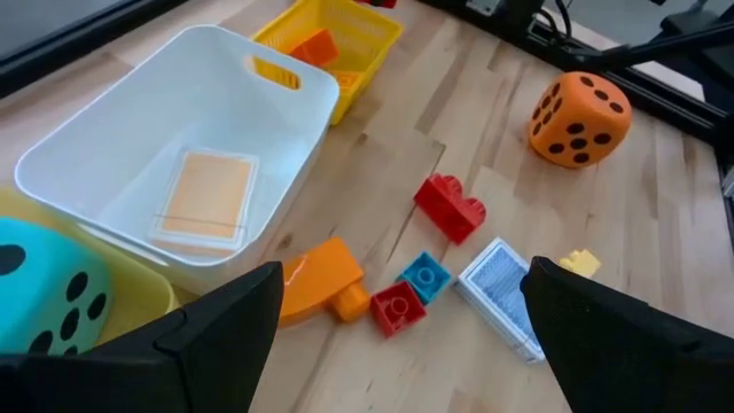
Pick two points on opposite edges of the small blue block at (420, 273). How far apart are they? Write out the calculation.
True span ~ 3.3 cm
Edges: (409, 264), (440, 292)
Span in the image = sqrt((440 - 409)**2 + (292 - 264)**2) = 42 px
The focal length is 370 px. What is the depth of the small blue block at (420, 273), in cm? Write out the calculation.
Depth = focal length * true span / span in the image = 370 * 3.3 / 42 = 29.1 cm
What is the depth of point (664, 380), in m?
0.060
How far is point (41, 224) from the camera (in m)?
0.215
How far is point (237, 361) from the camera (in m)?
0.079
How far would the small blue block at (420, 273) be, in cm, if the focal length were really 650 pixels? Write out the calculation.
Depth = focal length * true span / span in the image = 650 * 3.3 / 42 = 51.1 cm
